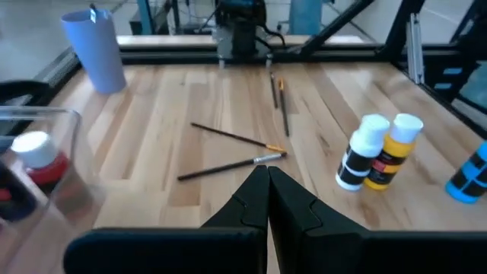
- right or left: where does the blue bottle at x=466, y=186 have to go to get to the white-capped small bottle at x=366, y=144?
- Left.
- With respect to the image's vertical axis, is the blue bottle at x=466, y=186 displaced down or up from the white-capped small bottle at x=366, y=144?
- Down.
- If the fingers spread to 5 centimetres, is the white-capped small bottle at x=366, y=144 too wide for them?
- No.
